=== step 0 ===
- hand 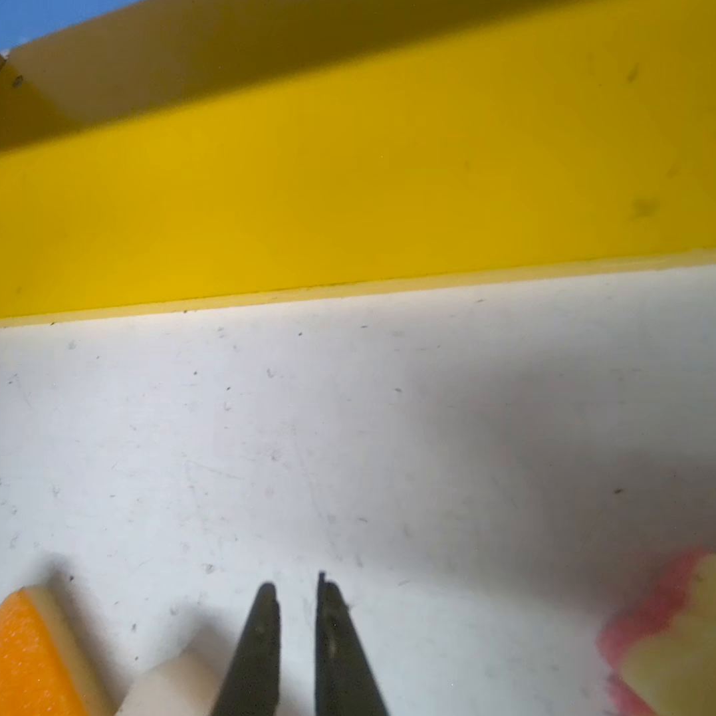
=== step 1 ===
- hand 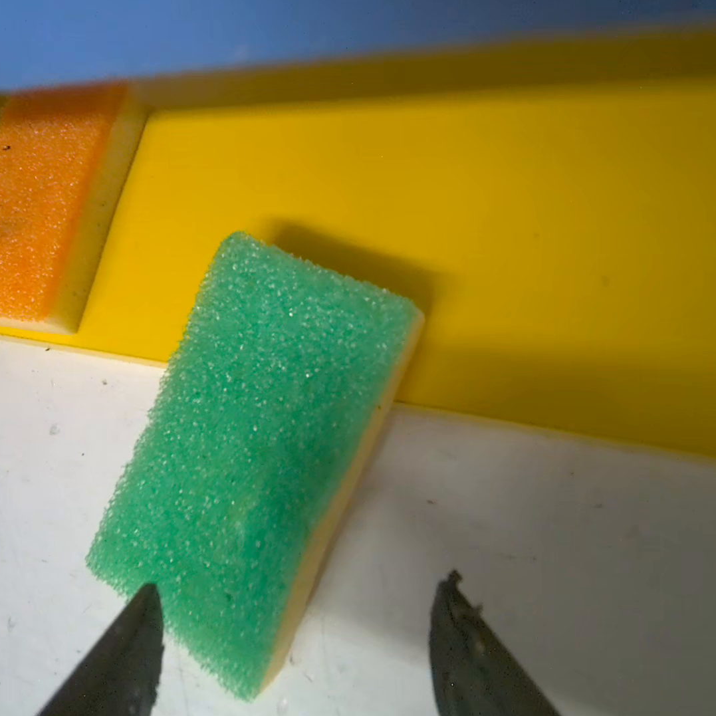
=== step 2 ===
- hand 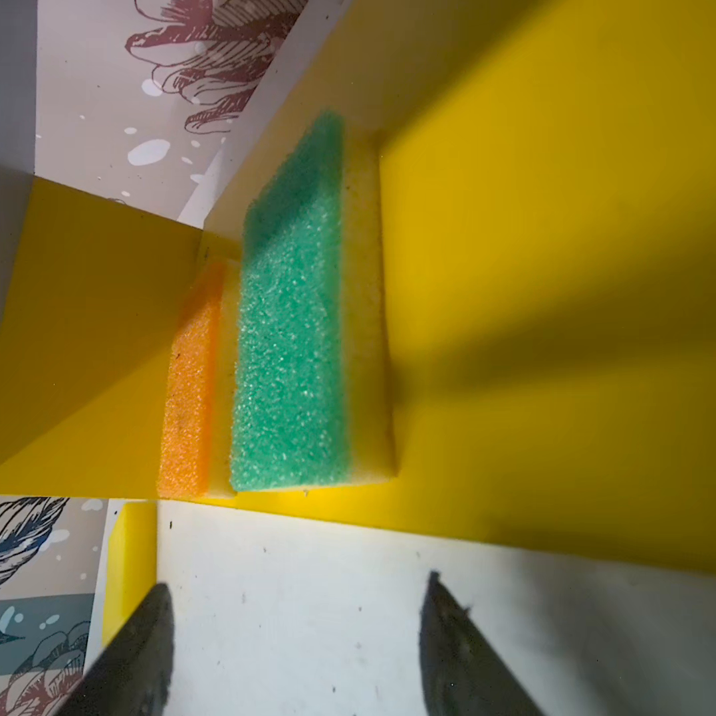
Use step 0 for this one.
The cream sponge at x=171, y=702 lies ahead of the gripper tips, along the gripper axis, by 2.4 cm.
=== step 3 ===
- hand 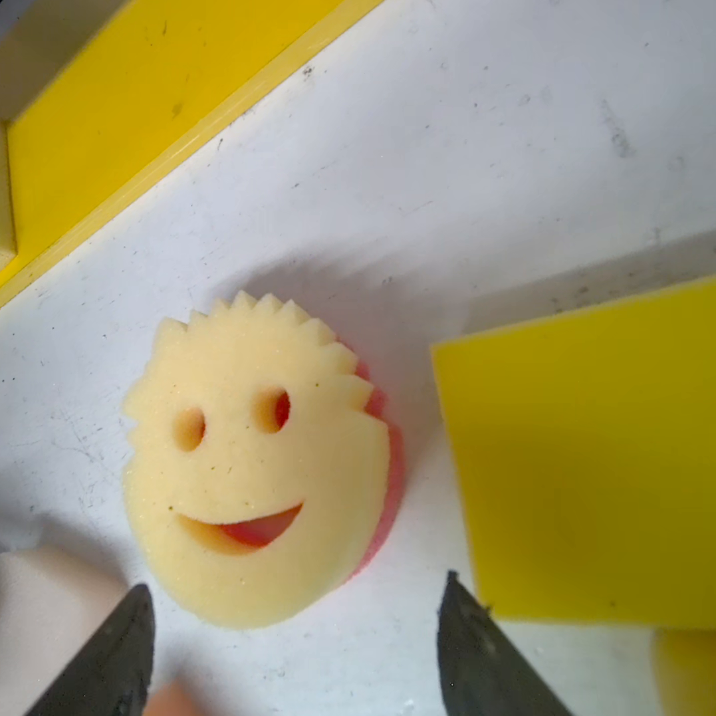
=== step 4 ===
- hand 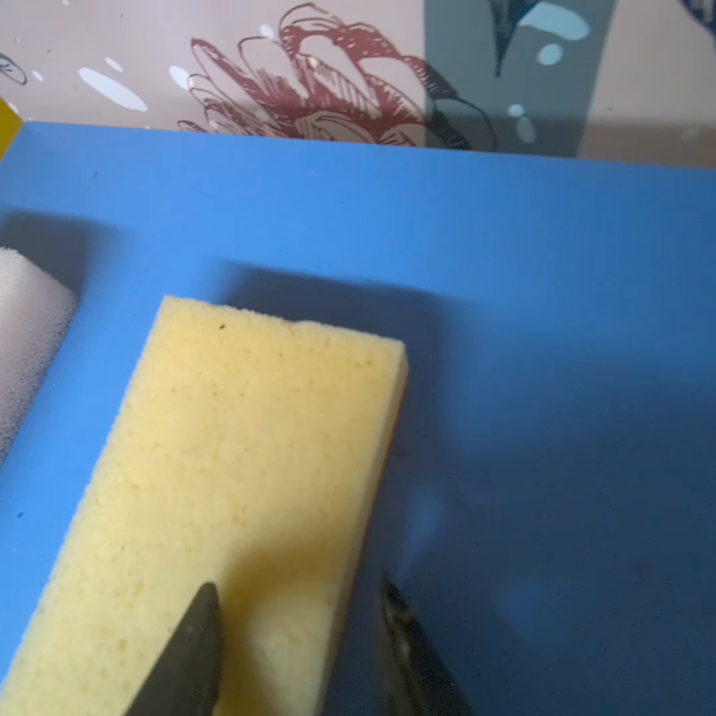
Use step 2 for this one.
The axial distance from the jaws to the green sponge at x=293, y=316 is 7.3 cm.
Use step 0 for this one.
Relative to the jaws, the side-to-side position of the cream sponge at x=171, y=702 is 4.1 cm to the left.
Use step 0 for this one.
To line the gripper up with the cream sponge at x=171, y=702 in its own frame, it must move 8.1 cm down.
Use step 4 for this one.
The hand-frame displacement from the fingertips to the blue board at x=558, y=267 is 7.2 cm to the right, 5.1 cm up and 5.5 cm forward.
